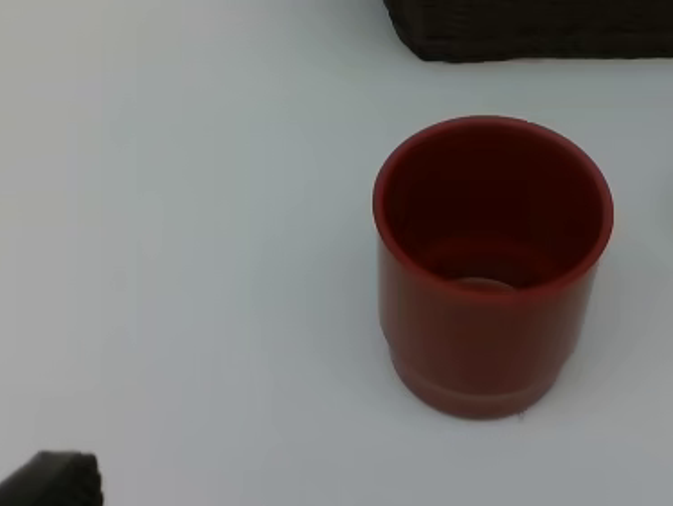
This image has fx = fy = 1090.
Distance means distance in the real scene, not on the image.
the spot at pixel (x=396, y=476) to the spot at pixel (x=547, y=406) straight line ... 64 mm
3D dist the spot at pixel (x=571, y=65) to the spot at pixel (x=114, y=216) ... 229 mm
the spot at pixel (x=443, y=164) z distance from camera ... 392 mm
